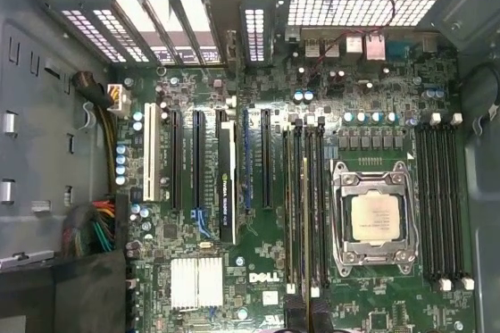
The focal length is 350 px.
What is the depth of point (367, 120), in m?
0.33
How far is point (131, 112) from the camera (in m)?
0.32
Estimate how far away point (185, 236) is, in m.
0.31
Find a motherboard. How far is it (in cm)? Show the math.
Pixel: (342, 214)
Edges: (131, 219), (465, 199)
Size in the image = √((465 − 131)² + (219 − 199)²) = 335 px
Physical size ≈ 30.2 cm
Distance = focal length × physical size ÷ size in the image = 350 × 30.2 ÷ 335 = 31.6 cm
